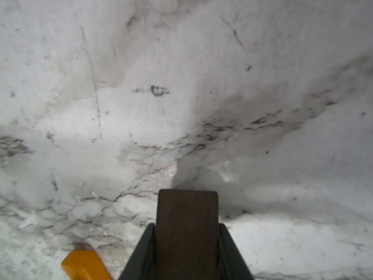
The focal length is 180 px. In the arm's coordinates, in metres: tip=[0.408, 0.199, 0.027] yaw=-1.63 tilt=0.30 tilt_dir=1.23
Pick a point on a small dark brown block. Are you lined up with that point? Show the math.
Small dark brown block: pixel (187, 213)
Spot straight below the gripper: (185, 234)
Offset right in the image ≈ 0.002 m
Offset up in the image ≈ 0.017 m
Image right, in the arm's axes = (cos(yaw), sin(yaw)) = (cos(-1.63), sin(-1.63)) = (-0.059, -0.998)
Image up, in the arm's axes = (-sin(yaw), cos(yaw)) = (0.998, -0.059)
Move = offset right × image right + offset up × image up = 0.002 × (-0.059, -0.998) + 0.017 × (0.998, -0.059) = (0.017, -0.003) m
Goal = tip + move = (0.408, 0.199) + (0.017, -0.003) = (0.425, 0.196) m
Length of the move = √(0.017² + (-0.003)²) = 0.017 m
Lined up (within 0.02 m)? 0.017 < 0.02, so yes
